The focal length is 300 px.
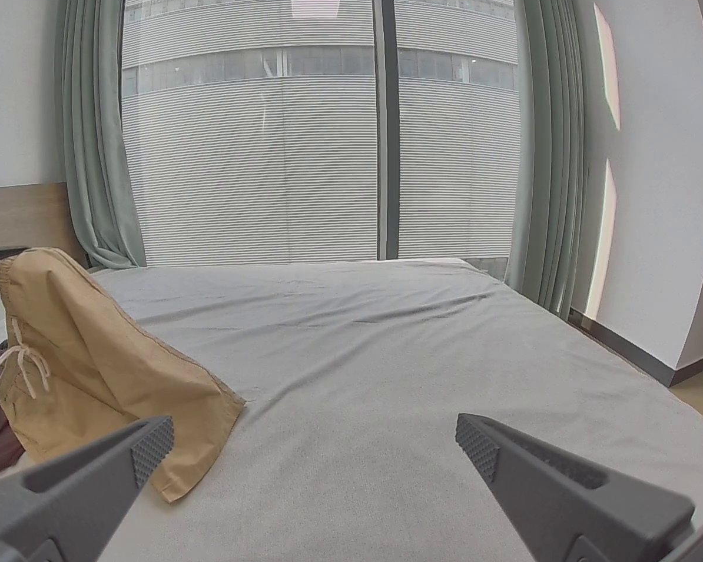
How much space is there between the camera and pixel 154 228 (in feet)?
4.635

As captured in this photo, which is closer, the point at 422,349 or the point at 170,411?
the point at 170,411

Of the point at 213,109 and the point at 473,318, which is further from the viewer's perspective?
the point at 213,109

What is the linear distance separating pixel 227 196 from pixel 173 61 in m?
0.801

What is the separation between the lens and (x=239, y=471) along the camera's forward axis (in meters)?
0.382

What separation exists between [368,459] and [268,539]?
17.9 centimetres

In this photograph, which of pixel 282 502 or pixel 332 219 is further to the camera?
pixel 332 219

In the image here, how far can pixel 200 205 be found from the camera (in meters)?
1.429

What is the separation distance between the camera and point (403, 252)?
1558mm

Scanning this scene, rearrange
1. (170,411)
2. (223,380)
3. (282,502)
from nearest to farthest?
(282,502) → (170,411) → (223,380)

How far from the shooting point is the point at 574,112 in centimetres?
131.0

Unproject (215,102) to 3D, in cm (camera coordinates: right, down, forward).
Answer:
(-67.0, -90.5, 129.5)

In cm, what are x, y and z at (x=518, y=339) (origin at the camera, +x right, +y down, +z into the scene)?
(44.2, 15.5, 75.7)

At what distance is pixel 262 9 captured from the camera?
118.5cm

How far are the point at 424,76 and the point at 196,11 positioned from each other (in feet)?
4.096

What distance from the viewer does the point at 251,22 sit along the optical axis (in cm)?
119.8

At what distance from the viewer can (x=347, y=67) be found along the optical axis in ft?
4.443

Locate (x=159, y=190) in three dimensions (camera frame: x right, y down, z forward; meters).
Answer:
(-0.999, -0.470, 1.368)

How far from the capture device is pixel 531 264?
155.4 centimetres

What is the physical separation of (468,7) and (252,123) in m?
1.350

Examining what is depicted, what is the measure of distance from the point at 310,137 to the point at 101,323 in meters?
1.363

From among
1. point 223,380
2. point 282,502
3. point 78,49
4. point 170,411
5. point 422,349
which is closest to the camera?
point 282,502

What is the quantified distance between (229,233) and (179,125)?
633 mm
